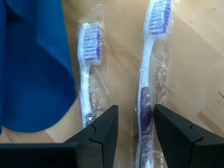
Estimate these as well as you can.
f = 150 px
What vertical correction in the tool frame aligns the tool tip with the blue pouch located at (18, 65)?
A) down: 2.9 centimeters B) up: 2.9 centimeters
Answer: B
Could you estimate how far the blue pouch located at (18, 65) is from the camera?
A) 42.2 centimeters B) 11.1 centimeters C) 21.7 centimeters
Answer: B
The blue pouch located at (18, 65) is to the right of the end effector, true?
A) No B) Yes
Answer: A
